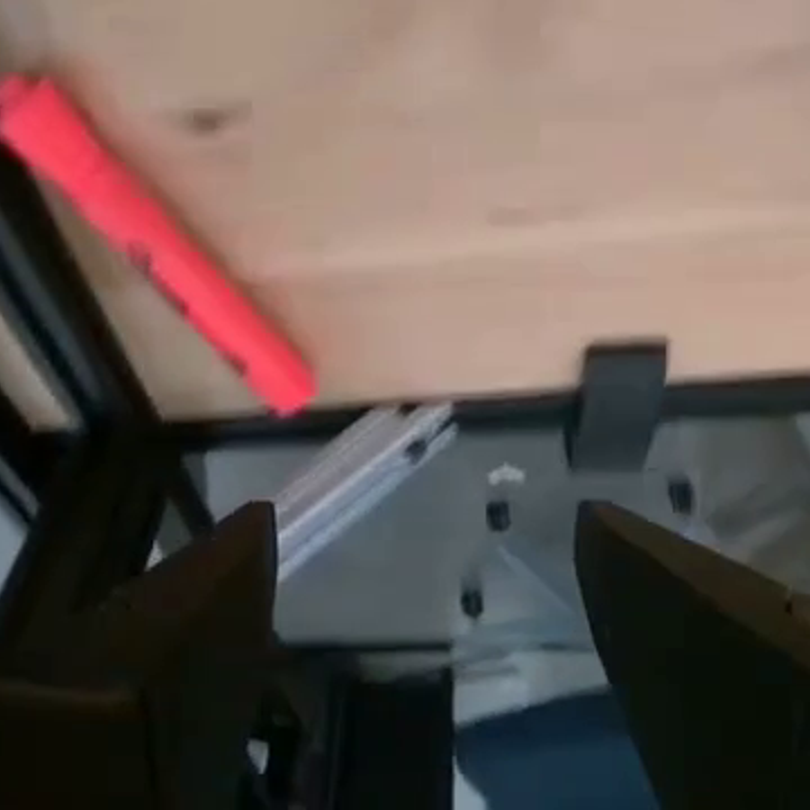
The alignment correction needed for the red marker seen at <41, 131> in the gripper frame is 9 cm to the left and 6 cm up.
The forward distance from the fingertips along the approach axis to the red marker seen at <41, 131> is 10 cm.
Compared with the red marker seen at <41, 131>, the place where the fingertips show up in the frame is lower.
